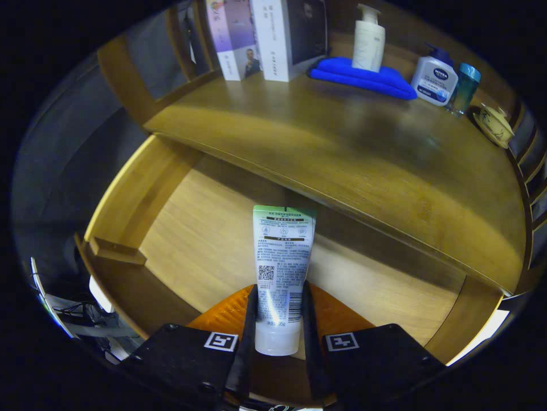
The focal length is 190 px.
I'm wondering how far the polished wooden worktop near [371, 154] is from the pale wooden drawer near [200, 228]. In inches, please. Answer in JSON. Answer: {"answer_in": 8.5}
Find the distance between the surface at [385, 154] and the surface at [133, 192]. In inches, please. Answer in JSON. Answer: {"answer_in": 10.8}
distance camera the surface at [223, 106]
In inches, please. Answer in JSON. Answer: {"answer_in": 6.5}
